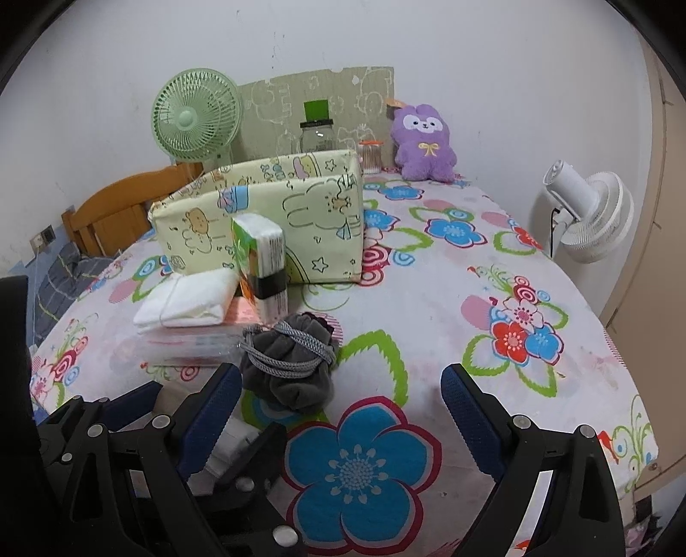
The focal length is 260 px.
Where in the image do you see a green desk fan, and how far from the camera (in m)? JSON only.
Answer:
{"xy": [197, 120], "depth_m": 0.380}

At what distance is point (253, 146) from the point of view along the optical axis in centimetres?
62.1

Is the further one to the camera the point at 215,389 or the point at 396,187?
the point at 396,187

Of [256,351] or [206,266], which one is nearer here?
[256,351]

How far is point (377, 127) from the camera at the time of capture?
0.572m

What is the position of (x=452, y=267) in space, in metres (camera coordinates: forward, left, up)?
(0.248, -0.112, 0.027)

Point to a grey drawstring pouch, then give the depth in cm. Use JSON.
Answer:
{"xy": [291, 369], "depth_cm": 13.2}

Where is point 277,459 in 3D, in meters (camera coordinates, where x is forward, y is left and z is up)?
(0.099, 0.029, -0.075)

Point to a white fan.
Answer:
(592, 214)

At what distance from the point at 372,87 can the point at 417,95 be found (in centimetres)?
11.4

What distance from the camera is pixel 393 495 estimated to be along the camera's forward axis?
10.1 cm

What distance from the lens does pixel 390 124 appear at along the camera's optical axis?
563mm

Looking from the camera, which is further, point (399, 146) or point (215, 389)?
point (399, 146)

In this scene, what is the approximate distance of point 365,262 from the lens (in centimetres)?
26.7

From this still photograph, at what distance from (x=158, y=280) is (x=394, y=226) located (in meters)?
0.320

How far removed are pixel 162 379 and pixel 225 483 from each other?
0.446 feet

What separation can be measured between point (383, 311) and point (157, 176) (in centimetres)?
84.7

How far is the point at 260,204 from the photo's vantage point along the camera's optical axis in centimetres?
19.0

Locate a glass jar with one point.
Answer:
(317, 133)

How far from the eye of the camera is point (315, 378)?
14.1cm

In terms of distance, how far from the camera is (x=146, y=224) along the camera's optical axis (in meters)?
0.755

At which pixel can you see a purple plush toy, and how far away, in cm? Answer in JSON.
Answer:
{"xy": [425, 146], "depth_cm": 47.6}
